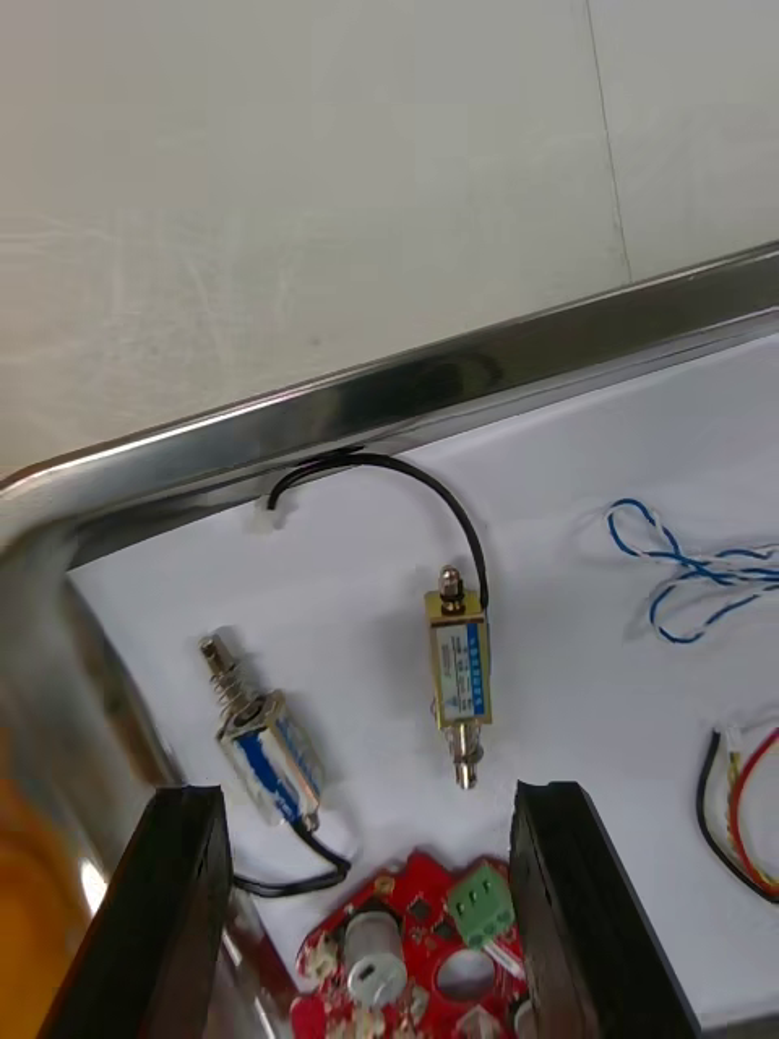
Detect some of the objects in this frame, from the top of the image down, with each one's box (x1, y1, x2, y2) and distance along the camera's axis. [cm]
1. silver metal tray: [0, 245, 779, 873]; 15.5 cm
2. blue and white wire: [605, 498, 779, 645]; 16.1 cm
3. small metal solenoid: [425, 567, 492, 789]; 15.1 cm
4. small metal solenoid: [200, 635, 323, 830]; 16.0 cm
5. red circuit board: [292, 851, 527, 1039]; 18.2 cm

